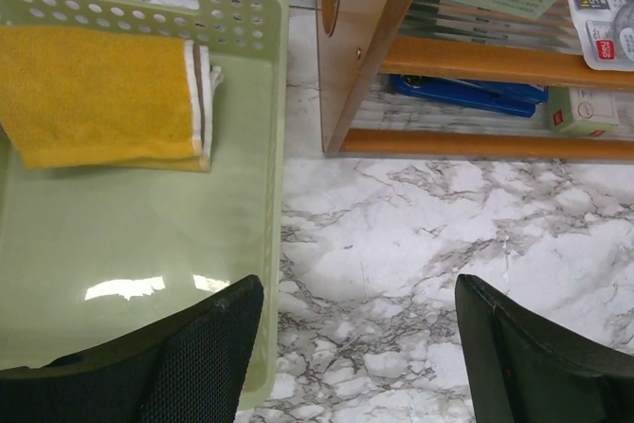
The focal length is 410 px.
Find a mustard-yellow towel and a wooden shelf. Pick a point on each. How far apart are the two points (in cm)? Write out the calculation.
Mustard-yellow towel: pixel (96, 96), depth ~ 27.7 cm
Wooden shelf: pixel (541, 76), depth ~ 25.5 cm
Offset across the image ~ 29.4 cm
Depth offset = 27.7 - 25.5 = 2.2 cm
Total distance = sqrt(offset across the image**2 + depth offset**2) = sqrt(29.4**2 + 2.2**2) = 29.5 cm
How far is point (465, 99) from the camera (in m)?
0.395
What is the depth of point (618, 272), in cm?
44.2
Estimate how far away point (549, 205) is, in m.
0.431
